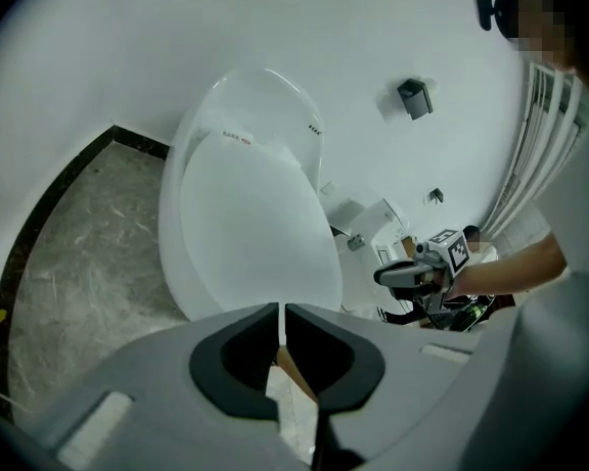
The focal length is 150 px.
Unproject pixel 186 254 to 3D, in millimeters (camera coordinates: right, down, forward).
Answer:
(-125, 24, 155)

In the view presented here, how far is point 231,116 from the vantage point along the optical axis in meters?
0.295

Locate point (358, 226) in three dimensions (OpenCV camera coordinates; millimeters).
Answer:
(471, -66, 1097)

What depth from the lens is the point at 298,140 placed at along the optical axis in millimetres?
437

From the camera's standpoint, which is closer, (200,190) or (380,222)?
(200,190)

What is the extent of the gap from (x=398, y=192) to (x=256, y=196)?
1397mm

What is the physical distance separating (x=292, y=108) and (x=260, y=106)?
9.8 cm

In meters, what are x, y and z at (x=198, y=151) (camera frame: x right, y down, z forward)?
(-0.163, -0.144, 0.216)

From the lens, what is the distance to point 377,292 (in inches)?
36.55

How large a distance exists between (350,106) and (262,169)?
65.6 cm

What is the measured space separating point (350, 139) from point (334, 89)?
0.943 ft

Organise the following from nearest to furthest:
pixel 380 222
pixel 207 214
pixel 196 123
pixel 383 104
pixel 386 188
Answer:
pixel 207 214 → pixel 196 123 → pixel 383 104 → pixel 380 222 → pixel 386 188

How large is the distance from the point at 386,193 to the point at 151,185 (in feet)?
5.184

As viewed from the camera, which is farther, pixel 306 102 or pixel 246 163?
pixel 306 102

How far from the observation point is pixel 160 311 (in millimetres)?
364

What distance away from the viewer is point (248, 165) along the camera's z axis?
11.38 inches

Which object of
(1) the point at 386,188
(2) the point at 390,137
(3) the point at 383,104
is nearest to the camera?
(3) the point at 383,104

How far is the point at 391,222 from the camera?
936 millimetres

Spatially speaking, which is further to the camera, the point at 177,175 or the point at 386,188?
the point at 386,188

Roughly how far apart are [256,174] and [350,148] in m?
0.754

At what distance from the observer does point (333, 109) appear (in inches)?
23.84

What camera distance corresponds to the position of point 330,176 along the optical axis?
37.61 inches

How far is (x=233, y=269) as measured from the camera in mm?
186
